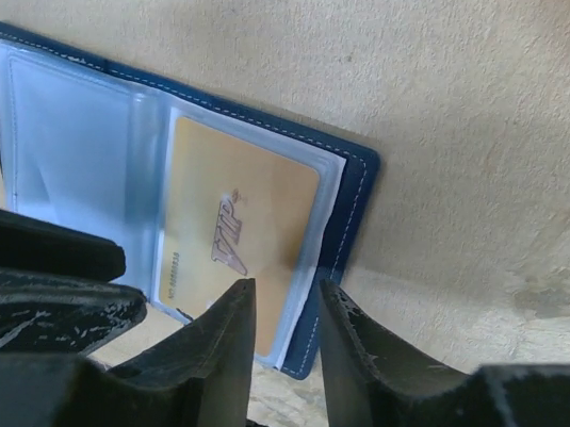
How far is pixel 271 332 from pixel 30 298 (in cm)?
9.0

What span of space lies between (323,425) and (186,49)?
0.165m

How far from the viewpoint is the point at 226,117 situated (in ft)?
0.513

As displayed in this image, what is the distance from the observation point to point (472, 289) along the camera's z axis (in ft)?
0.486

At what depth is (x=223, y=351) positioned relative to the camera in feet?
0.280

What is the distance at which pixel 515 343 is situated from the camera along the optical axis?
0.150m

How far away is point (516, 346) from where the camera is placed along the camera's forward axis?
0.151 m

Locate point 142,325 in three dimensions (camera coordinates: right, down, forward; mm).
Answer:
(-69, 54, 224)

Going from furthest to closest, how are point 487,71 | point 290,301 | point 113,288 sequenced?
point 290,301 → point 113,288 → point 487,71

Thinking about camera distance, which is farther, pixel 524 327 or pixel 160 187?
pixel 160 187

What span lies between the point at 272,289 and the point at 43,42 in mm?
127

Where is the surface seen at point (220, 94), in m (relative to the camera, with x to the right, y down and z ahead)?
(-0.022, -0.040, 0.155)

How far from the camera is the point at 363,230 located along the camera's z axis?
155 millimetres

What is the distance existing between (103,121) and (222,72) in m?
0.051

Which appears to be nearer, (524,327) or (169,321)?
(524,327)

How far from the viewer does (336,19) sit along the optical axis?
0.130m

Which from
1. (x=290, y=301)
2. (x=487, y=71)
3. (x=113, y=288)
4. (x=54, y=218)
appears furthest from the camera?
(x=54, y=218)

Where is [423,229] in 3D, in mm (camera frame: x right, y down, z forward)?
(44, 5, 146)

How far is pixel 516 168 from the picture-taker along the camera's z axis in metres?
0.128

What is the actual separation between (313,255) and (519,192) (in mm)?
68

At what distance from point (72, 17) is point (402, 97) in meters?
0.120

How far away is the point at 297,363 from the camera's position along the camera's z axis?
186 mm

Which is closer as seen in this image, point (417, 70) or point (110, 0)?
point (417, 70)
